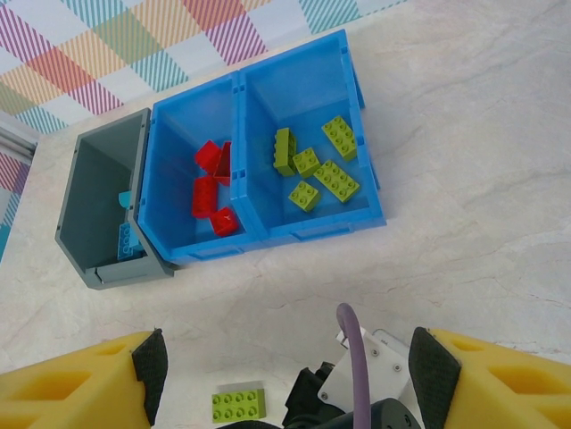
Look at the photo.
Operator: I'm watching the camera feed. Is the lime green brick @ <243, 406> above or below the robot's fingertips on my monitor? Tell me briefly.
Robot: In the shot, the lime green brick @ <243, 406> is below the robot's fingertips.
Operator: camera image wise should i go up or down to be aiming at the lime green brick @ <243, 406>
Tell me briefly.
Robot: I'd say down.
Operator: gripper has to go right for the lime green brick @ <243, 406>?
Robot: No.
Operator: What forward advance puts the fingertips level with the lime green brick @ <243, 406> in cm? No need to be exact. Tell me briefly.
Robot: 20cm more.
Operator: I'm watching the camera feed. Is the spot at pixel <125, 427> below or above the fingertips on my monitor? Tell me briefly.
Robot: In the 2D image, the spot at pixel <125, 427> is below the fingertips.
